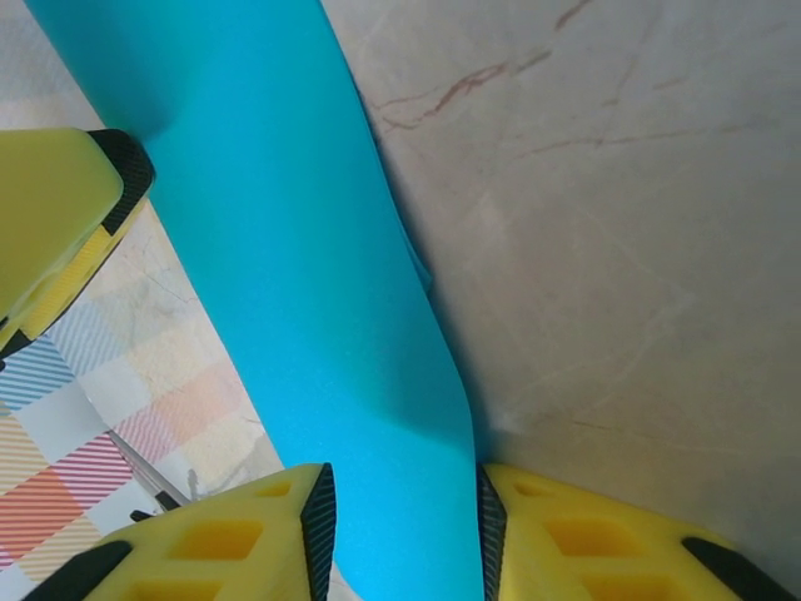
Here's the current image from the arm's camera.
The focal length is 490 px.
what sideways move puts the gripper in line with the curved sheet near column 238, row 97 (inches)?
Left 1.2 inches.
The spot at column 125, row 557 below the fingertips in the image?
Yes.
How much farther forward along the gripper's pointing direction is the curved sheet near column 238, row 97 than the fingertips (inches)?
1.0 inches.
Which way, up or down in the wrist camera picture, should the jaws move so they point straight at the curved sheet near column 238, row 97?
Up.
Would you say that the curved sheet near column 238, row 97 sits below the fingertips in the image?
No.
